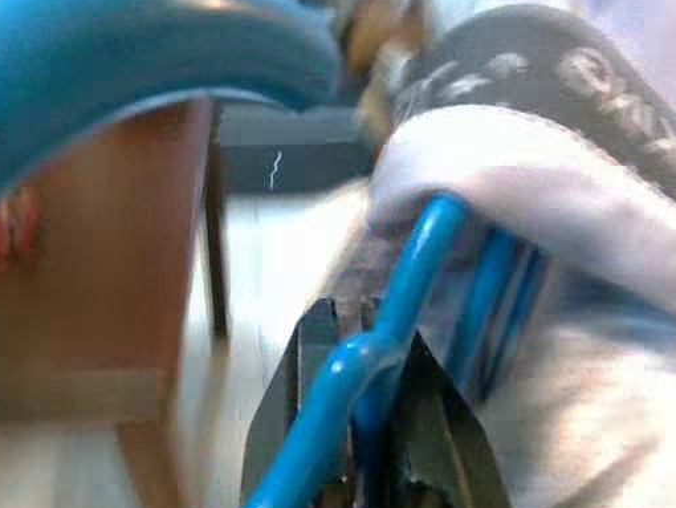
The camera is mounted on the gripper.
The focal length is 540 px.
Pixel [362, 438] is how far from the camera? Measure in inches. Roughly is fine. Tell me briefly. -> Somewhere near 3 inches.
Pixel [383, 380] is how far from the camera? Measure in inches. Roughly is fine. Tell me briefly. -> Somewhere near 3 inches.
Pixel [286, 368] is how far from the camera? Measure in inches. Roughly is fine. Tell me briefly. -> Somewhere near 3 inches.
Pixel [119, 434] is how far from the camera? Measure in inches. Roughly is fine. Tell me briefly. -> Somewhere near 13 inches.
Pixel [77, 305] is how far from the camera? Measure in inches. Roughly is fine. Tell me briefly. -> Somewhere near 14 inches.
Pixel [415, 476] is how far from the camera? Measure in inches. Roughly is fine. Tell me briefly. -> Somewhere near 3 inches.
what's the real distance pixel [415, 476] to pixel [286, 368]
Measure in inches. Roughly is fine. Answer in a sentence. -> My estimate is 1 inch.
